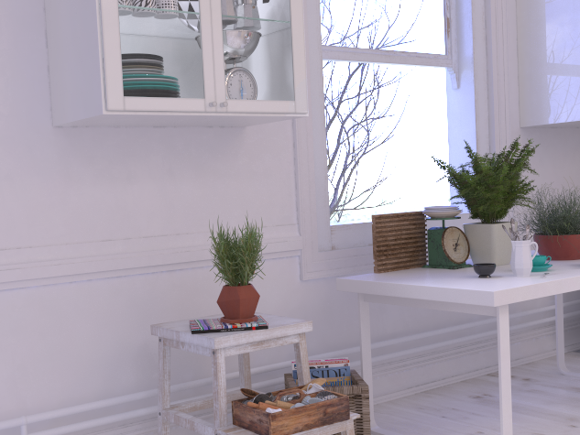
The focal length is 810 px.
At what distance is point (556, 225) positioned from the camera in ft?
11.6

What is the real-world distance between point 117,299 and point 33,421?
0.52m

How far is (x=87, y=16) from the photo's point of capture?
2.49 meters

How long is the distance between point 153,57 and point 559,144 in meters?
2.83

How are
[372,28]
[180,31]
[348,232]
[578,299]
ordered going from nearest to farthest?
[180,31] → [348,232] → [372,28] → [578,299]

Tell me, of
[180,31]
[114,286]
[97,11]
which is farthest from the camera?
[114,286]

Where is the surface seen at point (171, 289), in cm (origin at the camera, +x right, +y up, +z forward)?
(-45, -27, 305)

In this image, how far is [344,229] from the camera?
144 inches

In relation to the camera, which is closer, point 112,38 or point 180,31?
point 112,38

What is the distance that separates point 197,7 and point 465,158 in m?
2.07

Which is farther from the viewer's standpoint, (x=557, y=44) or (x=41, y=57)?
(x=557, y=44)

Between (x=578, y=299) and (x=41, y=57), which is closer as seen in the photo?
(x=41, y=57)

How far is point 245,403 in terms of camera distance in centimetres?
250

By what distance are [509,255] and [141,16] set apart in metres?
1.80

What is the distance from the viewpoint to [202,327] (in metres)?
2.57

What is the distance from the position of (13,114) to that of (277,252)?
121cm

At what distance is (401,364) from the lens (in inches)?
151

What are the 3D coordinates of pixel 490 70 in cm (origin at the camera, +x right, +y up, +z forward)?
(102, 75, 427)

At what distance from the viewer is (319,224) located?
3.56 m

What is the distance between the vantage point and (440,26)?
423 cm

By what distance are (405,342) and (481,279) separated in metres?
0.99

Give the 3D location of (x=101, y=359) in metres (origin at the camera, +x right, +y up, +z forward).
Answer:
(-0.68, -0.51, 2.86)

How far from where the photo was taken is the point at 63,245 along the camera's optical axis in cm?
276
